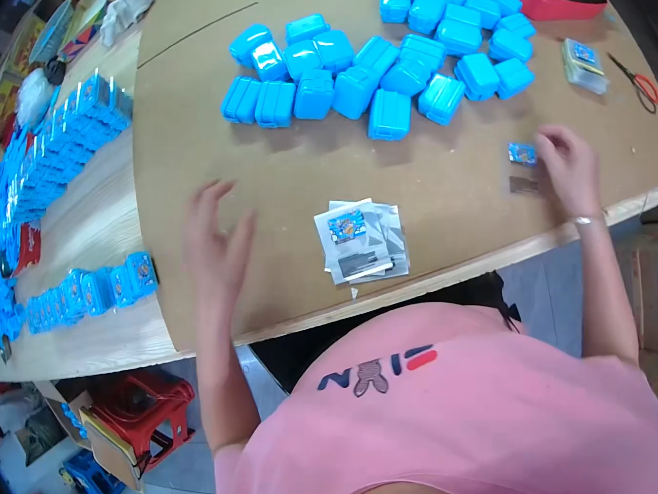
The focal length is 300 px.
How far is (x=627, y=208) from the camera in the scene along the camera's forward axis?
299 millimetres

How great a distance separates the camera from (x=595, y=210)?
23.4cm

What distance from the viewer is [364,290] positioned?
0.363m

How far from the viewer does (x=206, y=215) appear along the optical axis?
284 millimetres

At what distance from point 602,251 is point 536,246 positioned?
105mm

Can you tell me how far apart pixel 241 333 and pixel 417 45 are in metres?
0.447

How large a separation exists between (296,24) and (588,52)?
0.481 meters

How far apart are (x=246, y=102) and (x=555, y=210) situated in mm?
442

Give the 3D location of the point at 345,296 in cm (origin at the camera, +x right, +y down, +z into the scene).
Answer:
(1.9, 6.0, 36.6)

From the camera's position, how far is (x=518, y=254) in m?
0.338

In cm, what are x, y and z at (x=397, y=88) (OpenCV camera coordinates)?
(7.3, -19.1, 31.7)

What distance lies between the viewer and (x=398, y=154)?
356 millimetres

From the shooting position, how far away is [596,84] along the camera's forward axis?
0.285m

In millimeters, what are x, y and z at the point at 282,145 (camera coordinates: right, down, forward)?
(-66, -131, 380)

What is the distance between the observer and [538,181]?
0.325 meters

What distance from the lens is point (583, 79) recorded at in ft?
0.948
